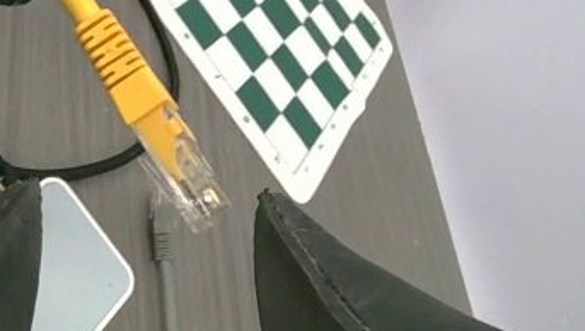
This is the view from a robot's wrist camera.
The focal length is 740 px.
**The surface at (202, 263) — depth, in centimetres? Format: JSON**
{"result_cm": 43.4}

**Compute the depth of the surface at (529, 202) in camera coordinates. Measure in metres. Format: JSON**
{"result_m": 0.705}

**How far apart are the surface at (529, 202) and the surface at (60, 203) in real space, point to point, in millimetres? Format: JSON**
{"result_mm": 485}

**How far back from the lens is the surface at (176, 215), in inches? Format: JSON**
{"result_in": 17.0}

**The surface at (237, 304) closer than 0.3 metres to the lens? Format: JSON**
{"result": false}

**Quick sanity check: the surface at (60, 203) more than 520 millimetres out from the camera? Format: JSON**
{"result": false}

